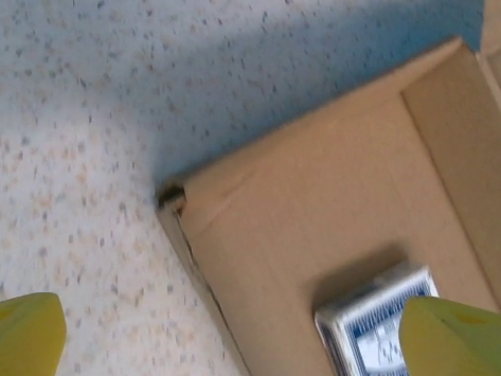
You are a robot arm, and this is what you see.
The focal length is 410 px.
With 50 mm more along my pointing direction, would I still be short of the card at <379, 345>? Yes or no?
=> yes
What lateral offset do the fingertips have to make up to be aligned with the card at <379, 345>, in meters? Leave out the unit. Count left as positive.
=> -0.074
